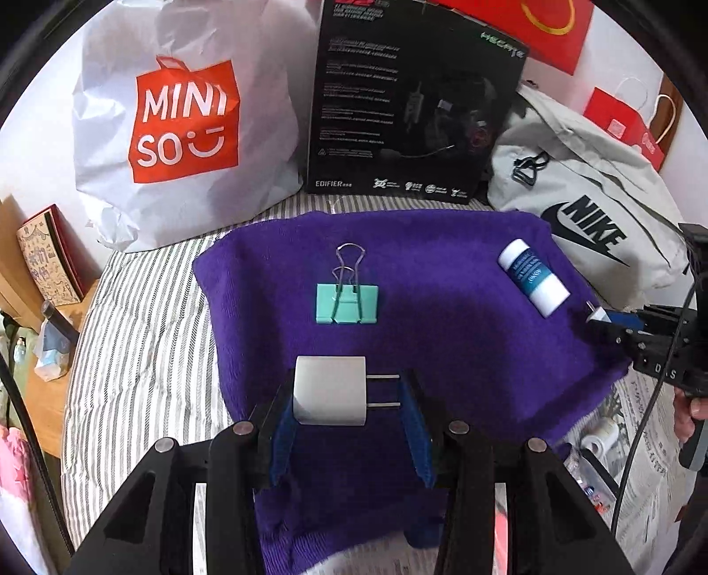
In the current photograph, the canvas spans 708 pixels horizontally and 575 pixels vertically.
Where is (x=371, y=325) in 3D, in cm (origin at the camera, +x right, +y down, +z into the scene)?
(1.5, 1.3, 19.0)

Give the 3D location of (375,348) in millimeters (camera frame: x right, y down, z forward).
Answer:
(17, 28, 180)

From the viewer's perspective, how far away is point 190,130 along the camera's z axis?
125mm

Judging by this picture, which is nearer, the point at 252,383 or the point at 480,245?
the point at 252,383

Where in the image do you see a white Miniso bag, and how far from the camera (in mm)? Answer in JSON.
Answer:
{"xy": [177, 128], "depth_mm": 121}

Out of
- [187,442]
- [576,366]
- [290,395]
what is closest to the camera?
[290,395]

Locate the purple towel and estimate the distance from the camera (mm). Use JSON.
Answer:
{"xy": [443, 354], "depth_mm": 184}

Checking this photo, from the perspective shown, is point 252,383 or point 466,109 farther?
point 466,109

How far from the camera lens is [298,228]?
7.83 inches

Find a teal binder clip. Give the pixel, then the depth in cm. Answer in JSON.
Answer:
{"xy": [348, 303], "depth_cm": 18.4}

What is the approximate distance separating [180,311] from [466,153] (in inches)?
12.92

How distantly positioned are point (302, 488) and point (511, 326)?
20.1 centimetres

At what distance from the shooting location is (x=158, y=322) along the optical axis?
176mm

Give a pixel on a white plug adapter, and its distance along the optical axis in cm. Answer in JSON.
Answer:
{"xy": [330, 396], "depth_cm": 9.6}

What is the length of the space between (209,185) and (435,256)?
203 millimetres

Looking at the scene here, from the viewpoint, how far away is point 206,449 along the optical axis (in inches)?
2.72

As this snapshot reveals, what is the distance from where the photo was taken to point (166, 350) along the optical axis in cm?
16.4

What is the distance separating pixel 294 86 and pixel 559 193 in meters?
0.316

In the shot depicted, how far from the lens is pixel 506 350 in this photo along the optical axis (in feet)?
0.624

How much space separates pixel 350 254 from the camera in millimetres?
219

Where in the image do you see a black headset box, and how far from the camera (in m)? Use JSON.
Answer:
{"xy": [412, 102], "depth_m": 0.201}

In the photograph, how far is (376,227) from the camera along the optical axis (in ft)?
0.715
